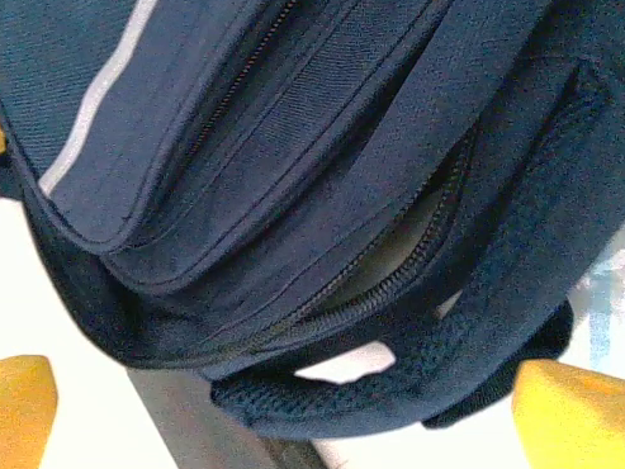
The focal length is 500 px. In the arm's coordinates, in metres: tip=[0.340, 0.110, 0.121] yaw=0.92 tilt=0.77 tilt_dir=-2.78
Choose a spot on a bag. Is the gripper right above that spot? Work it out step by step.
Bag: pixel (312, 131)
Going straight down, the gripper lands at: (394, 323)
Error right in the image: about -0.027 m
Error up in the image: about 0.051 m
Image right, in the arm's axes = (cos(yaw), sin(yaw)) = (cos(0.92), sin(0.92)) = (0.606, 0.796)
Image up, in the arm's axes = (-sin(yaw), cos(yaw)) = (-0.796, 0.606)
Move = error right * image right + error up * image up = -0.027 * (0.606, 0.796) + 0.051 * (-0.796, 0.606) = (-0.057, 0.009) m
Goal = tip + move = (0.340, 0.110) + (-0.057, 0.009) = (0.283, 0.119) m
Length of the move = sqrt((-0.057)^2 + 0.009^2) = 0.058 m
Lined up (within 0.02 m)? 0.058 >= 0.02, so no
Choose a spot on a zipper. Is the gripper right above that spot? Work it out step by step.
Zipper: pixel (270, 36)
Going straight down, the gripper lands at: (394, 323)
Error right in the image: about -0.041 m
Error up in the image: about 0.079 m
Image right, in the arm's axes = (cos(yaw), sin(yaw)) = (cos(0.92), sin(0.92)) = (0.606, 0.796)
Image up, in the arm's axes = (-sin(yaw), cos(yaw)) = (-0.796, 0.606)
Move = error right * image right + error up * image up = -0.041 * (0.606, 0.796) + 0.079 * (-0.796, 0.606) = (-0.088, 0.015) m
Goal = tip + move = (0.340, 0.110) + (-0.088, 0.015) = (0.252, 0.125) m
Length of the move = sqrt((-0.088)^2 + 0.015^2) = 0.089 m
Lined up (within 0.02 m)? 0.089 >= 0.02, so no
